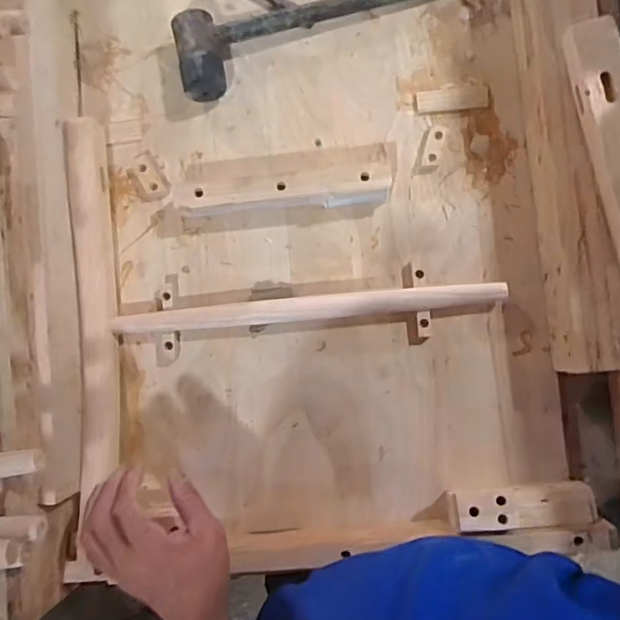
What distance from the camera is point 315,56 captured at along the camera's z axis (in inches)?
25.51

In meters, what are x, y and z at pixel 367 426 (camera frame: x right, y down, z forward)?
(0.061, 0.124, 0.615)

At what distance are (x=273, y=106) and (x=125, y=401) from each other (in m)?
0.363

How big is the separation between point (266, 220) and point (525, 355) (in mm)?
312

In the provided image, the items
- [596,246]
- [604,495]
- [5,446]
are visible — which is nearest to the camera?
[5,446]

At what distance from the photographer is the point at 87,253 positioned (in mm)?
606

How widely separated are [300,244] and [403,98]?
7.77 inches

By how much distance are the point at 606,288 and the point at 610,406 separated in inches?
5.82

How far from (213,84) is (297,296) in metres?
0.243

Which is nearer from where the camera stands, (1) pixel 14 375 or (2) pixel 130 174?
(1) pixel 14 375

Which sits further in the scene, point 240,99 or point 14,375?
point 240,99

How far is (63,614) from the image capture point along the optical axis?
128.7 cm

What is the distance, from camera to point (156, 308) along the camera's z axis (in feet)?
2.068

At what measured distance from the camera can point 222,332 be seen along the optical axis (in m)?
0.626

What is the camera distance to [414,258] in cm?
62.1

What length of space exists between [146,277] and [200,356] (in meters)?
0.107

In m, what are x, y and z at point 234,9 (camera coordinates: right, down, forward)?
(-0.086, -0.340, 0.653)

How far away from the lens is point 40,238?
0.549 m

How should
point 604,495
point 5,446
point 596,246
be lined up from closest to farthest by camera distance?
point 5,446 < point 596,246 < point 604,495

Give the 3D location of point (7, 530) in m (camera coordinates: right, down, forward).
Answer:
(-0.232, 0.169, 0.443)

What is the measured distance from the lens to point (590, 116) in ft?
1.693

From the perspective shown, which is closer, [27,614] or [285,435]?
[27,614]

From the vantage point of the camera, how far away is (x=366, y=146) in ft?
2.084
